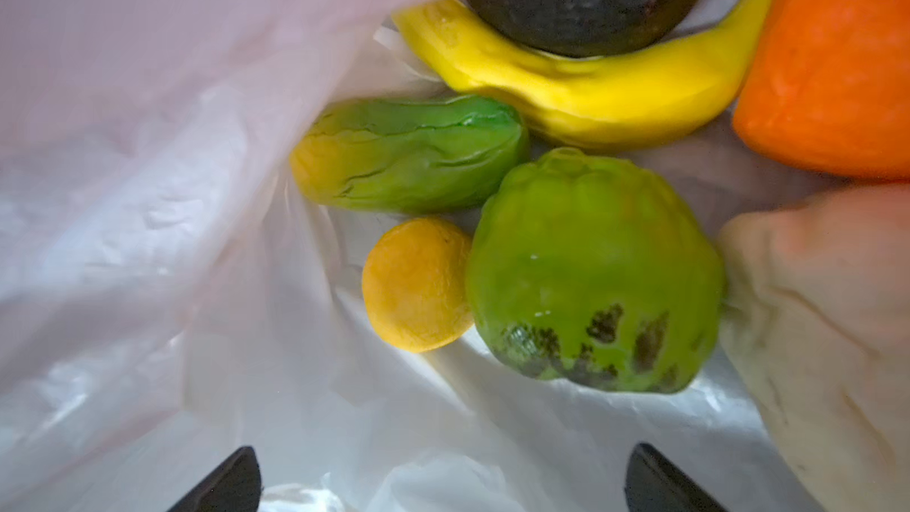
(1) The gripper tips — how far from the yellow fruit @ [416, 263]? Round it.
Solution: Approx. 0.07 metres
(2) What's the remaining forward stroke to the banana @ [634, 101]? Round it.
Solution: Approx. 0.08 metres
(3) If the end effector should aim straight at the banana @ [634, 101], what in-plane move is needed? Round it.
Solution: 0.07 metres right; 0.07 metres up
